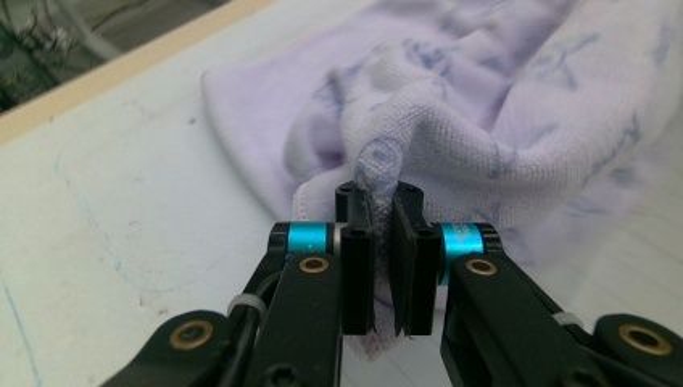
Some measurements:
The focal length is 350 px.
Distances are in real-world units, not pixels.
The estimated distance from the spot at (248, 121) to the spot at (44, 60) is 180.3 centimeters.
Of the spot at (53, 34) and the spot at (169, 216), nearest the camera position is the spot at (169, 216).
Measured from the camera, the spot at (49, 128) is 27.5 centimeters away.
distance from the spot at (49, 128) to the spot at (169, 216) is roughly 15.3 centimeters
The depth of the spot at (44, 60) is 148.9 centimeters.
